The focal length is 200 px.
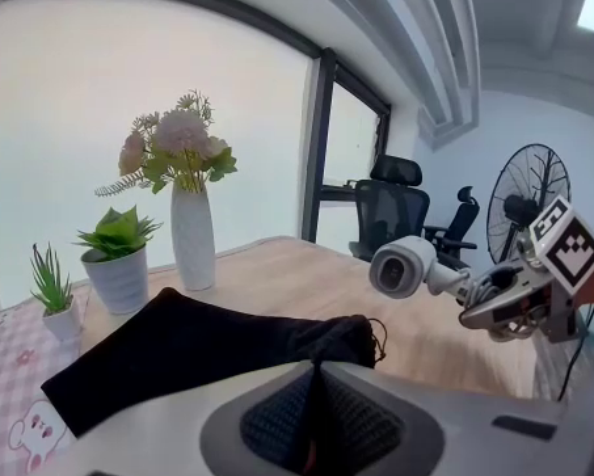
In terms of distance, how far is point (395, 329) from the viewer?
271 millimetres

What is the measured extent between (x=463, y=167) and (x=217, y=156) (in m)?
2.874

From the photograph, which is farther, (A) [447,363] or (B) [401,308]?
(B) [401,308]

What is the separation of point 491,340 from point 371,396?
379 millimetres

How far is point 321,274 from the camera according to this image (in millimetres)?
453

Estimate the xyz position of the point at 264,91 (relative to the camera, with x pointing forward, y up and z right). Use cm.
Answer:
(92.2, 76.4, -17.9)

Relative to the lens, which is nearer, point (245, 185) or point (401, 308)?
point (401, 308)

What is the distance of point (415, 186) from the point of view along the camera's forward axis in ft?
3.976

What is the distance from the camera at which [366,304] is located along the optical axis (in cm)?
33.7

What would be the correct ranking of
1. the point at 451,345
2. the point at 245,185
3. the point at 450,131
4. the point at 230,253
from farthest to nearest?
the point at 450,131 → the point at 245,185 → the point at 230,253 → the point at 451,345

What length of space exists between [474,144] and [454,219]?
1067mm

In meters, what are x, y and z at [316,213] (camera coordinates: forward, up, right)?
(1.282, 0.164, 0.126)

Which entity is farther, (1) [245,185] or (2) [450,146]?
(2) [450,146]

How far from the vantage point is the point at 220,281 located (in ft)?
1.288

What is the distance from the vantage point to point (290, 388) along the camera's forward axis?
7.5 centimetres

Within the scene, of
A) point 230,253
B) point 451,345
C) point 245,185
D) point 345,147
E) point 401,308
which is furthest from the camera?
point 345,147

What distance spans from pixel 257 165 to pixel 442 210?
2409 millimetres

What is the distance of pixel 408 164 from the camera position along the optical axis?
1.162m

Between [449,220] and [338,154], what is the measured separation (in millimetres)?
1856

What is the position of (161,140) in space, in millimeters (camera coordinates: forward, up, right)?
(225, 129, -176)

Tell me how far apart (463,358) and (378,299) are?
0.610 ft

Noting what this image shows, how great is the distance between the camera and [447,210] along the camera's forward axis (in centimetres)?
216.0

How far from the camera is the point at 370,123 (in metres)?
1.584
